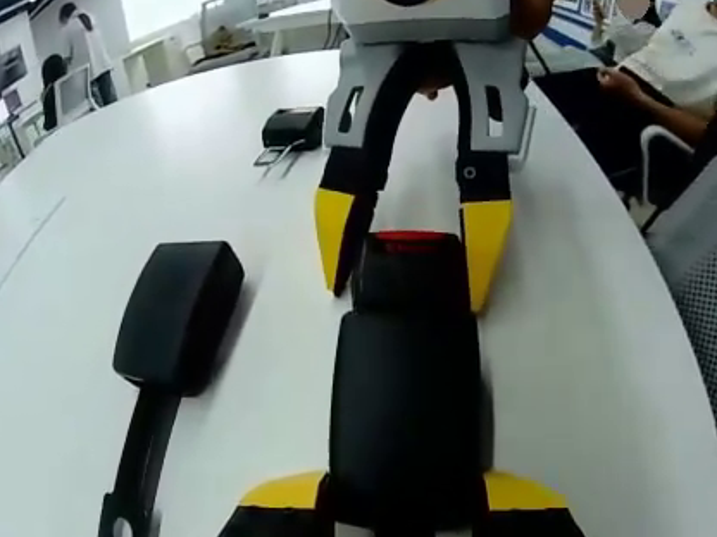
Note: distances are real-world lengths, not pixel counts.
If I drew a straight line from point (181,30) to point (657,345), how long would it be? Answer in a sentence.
The actual distance between point (181,30) and point (657,345) is close to 4.632 m.
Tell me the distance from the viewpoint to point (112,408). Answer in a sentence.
From the viewpoint of this photo, point (112,408) is 0.143 m away.
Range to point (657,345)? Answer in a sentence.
Point (657,345) is at a depth of 0.136 m.
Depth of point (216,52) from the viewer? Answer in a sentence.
The camera sees point (216,52) at a depth of 2.133 m.
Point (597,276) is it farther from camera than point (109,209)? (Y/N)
N
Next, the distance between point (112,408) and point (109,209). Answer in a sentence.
Point (109,209) lies at a distance from point (112,408) of about 0.214 m.
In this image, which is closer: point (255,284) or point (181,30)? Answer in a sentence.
From the camera's viewpoint, the closer of point (255,284) and point (181,30) is point (255,284).
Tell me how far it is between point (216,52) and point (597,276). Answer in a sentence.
As the crow flies, point (216,52) to point (597,276) is 2.766 m.
